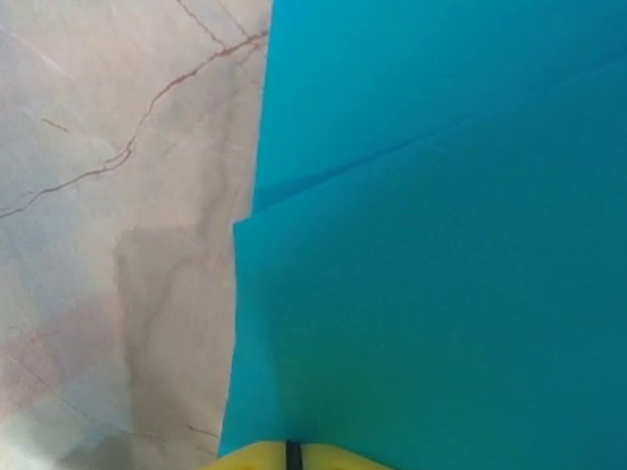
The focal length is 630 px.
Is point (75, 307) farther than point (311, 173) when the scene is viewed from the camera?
Yes

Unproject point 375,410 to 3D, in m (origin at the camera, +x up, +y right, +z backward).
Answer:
(-0.021, 0.007, -0.074)

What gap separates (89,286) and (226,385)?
0.04 metres

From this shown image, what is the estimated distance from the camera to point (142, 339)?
0.360ft

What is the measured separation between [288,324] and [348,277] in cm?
1.3

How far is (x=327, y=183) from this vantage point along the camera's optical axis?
0.07 m

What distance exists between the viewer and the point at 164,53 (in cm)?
7.9

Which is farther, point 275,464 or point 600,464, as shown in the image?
point 275,464

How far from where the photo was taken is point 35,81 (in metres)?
0.10

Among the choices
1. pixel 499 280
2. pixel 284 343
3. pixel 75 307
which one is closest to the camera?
pixel 499 280

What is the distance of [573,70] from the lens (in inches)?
1.90

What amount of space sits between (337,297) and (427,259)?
13mm

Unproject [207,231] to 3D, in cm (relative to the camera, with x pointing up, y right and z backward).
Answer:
(0.1, -1.5, -8.7)

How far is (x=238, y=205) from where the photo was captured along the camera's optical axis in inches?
3.19

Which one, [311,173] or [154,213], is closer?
[311,173]

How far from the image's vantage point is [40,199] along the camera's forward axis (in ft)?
0.37

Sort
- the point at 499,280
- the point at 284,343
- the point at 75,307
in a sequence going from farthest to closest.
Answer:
the point at 75,307, the point at 284,343, the point at 499,280

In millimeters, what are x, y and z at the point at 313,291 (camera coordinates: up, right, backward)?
(-6, 0, -72)

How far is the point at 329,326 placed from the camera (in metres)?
0.07

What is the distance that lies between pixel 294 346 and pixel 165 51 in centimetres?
4.1

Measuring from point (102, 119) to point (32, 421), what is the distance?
10.7 centimetres

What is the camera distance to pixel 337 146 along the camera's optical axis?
6.3 centimetres

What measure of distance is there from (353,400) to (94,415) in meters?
0.08
